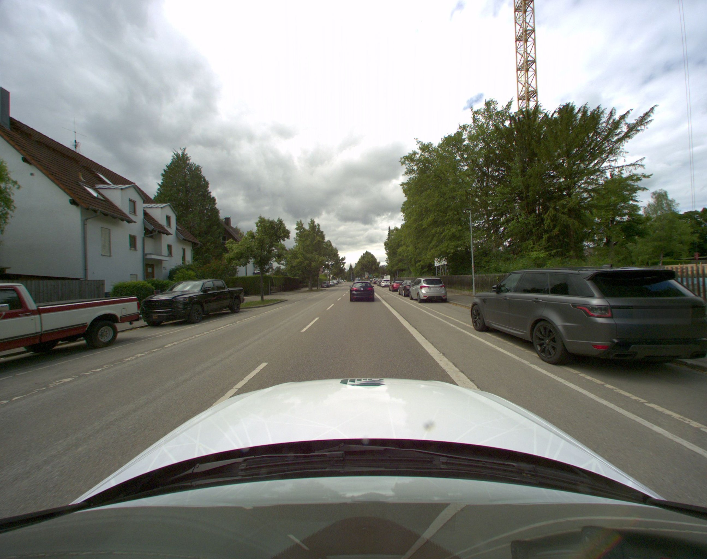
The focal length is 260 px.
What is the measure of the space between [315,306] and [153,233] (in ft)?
52.4

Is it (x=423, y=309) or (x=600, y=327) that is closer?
(x=600, y=327)

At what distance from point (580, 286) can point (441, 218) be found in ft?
60.1

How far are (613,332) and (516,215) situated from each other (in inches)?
667

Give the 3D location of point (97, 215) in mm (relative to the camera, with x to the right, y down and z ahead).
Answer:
(-15068, -3568, 15260)

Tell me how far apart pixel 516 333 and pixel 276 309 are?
12.5m

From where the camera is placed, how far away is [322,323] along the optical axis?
928 centimetres

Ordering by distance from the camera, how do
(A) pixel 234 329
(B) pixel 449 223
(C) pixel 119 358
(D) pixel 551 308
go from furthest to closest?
(B) pixel 449 223, (A) pixel 234 329, (C) pixel 119 358, (D) pixel 551 308

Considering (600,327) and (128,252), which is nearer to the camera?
(600,327)

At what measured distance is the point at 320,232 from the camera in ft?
134

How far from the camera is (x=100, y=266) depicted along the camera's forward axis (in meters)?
15.4

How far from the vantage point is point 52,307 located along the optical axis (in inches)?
243

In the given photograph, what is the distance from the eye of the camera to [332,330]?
8.04 meters

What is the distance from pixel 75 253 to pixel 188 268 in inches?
305

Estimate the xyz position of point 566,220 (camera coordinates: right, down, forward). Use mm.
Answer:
(11942, -3260, 15205)

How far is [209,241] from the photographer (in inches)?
1260

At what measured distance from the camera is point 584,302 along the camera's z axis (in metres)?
4.07

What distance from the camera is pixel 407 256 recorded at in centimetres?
4007

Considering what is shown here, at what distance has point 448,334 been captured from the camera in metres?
7.18

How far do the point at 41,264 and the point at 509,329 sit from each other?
21729mm

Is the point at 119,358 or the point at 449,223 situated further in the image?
the point at 449,223

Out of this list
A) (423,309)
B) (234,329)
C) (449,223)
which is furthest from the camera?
(449,223)

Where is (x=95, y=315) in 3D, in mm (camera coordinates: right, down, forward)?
(-7052, 1001, 7097)
